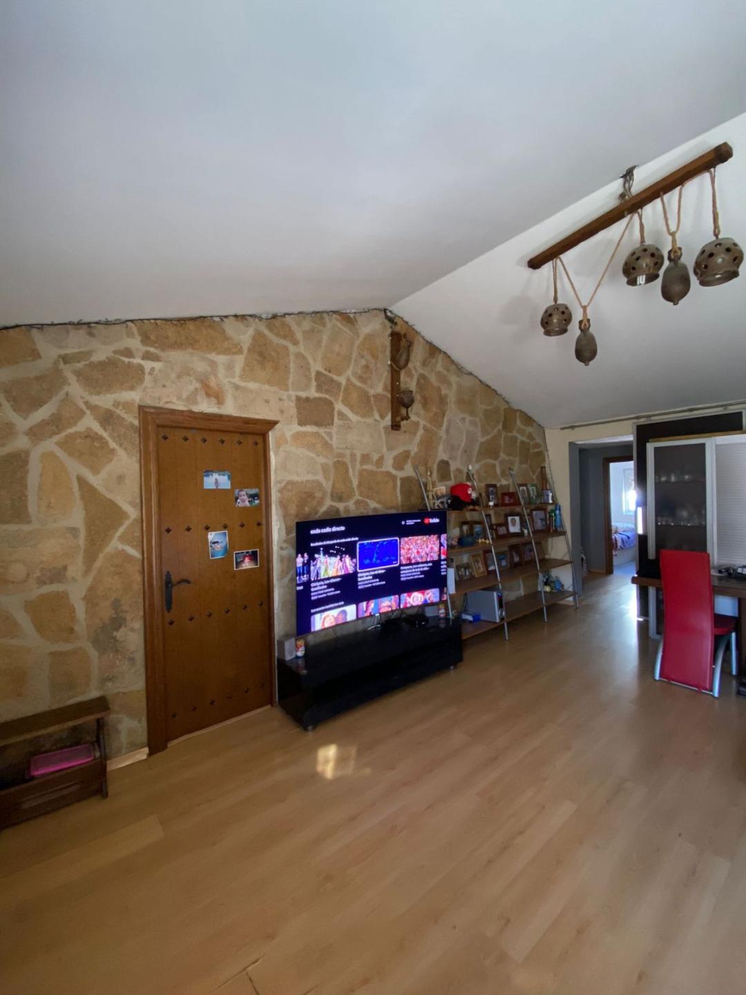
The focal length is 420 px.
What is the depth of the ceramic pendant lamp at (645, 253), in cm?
191.0
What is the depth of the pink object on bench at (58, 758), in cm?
199.7
